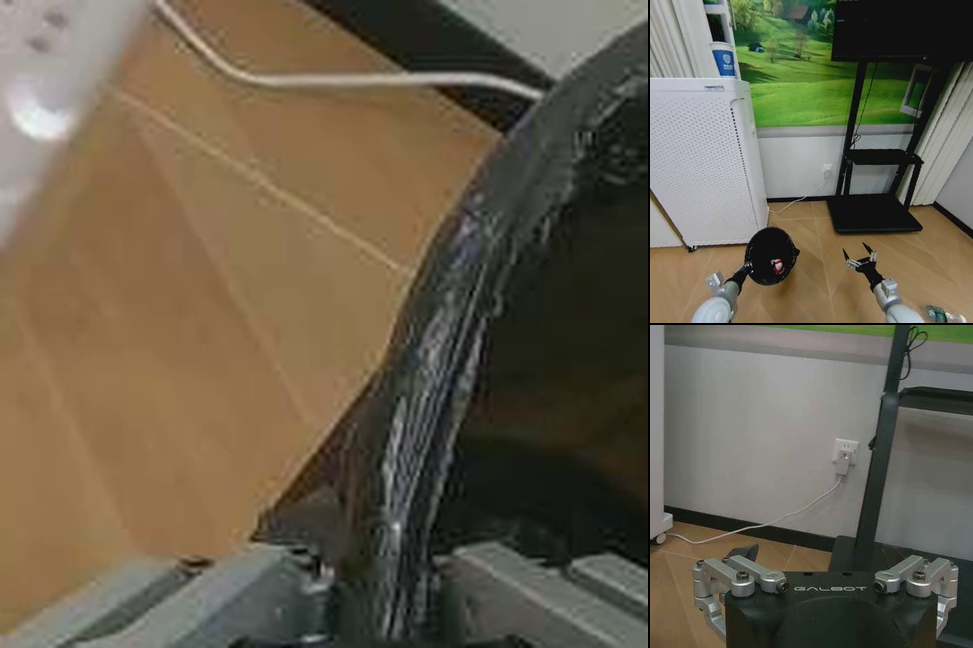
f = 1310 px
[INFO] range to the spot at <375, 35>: 97.6 cm
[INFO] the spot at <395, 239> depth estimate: 86.0 cm
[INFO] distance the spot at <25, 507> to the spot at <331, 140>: 40.7 cm
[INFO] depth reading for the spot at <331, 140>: 89.3 cm
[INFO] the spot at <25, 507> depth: 57.0 cm
